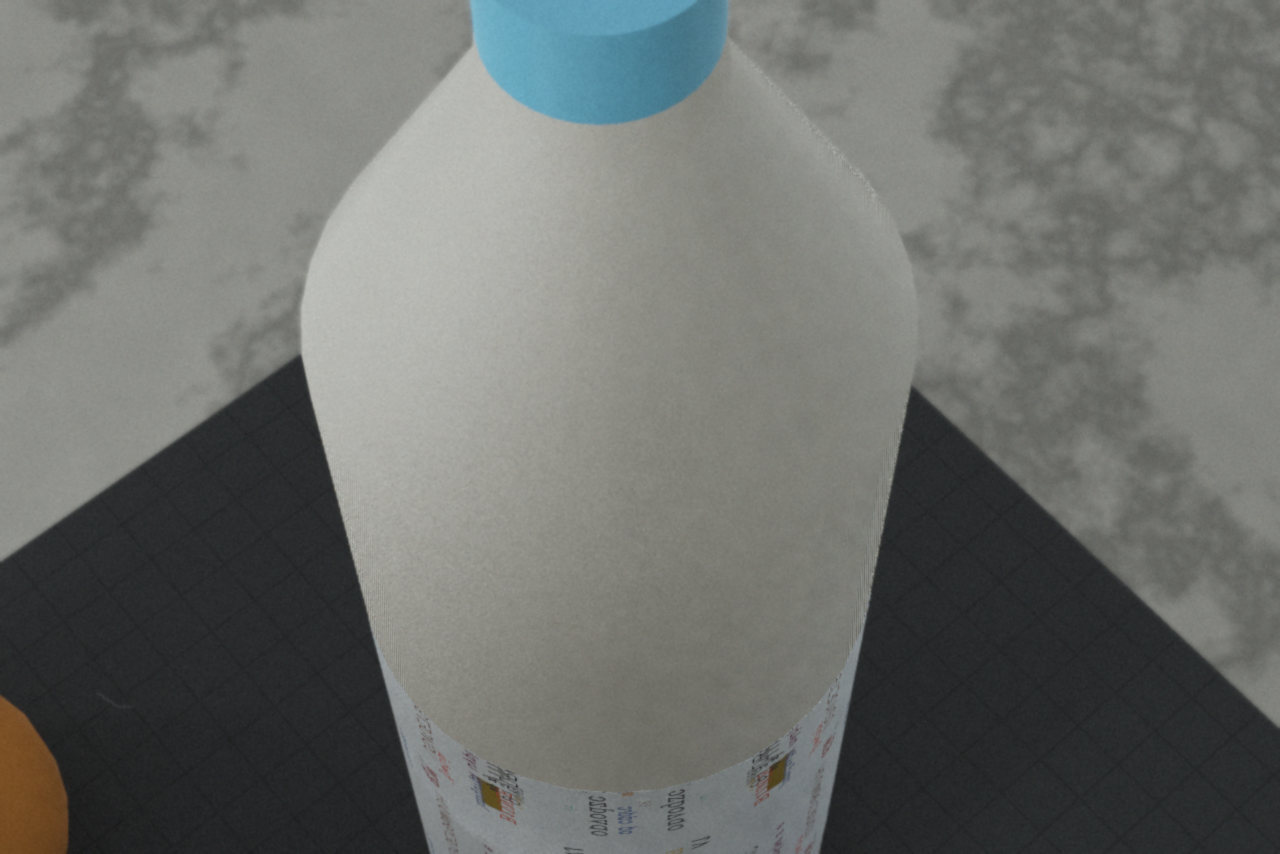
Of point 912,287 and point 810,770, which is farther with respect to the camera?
point 810,770

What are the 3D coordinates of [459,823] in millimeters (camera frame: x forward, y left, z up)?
(412, 33, -73)

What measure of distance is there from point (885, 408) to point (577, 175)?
65 mm

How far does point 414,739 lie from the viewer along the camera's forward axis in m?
0.40

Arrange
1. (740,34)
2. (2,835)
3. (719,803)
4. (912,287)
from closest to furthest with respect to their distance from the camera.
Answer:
(912,287) → (719,803) → (2,835) → (740,34)

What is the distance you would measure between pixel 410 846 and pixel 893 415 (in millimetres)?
251

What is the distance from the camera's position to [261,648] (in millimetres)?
548

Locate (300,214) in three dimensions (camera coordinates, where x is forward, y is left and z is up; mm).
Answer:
(1559, 236, 147)

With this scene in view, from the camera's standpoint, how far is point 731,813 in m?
0.39

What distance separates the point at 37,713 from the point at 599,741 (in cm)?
23.8

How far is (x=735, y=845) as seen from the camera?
15.92 inches

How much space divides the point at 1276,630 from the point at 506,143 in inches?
47.87

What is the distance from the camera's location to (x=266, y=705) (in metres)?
0.54

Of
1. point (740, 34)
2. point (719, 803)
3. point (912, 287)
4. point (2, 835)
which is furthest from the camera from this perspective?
point (740, 34)

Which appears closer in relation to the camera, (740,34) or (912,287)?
(912,287)

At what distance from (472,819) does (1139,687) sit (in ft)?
0.67

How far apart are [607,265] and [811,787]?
6.68 inches

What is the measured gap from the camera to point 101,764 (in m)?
0.53

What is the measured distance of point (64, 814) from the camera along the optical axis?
0.49 metres

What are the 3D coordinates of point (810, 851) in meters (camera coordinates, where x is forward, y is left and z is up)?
(0.459, -0.035, -0.087)

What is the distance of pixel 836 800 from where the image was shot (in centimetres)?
52.8

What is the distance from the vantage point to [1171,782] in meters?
0.53
